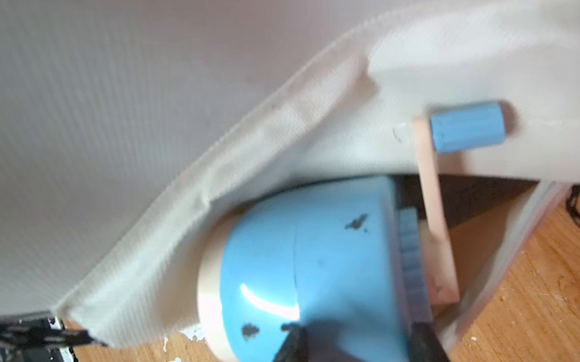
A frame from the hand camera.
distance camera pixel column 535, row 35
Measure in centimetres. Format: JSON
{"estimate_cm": 5.9}
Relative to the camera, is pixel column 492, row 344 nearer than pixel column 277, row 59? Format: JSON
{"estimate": false}
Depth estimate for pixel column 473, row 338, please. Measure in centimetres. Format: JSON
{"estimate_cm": 22.6}
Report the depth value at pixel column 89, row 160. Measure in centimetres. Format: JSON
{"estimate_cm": 7.2}
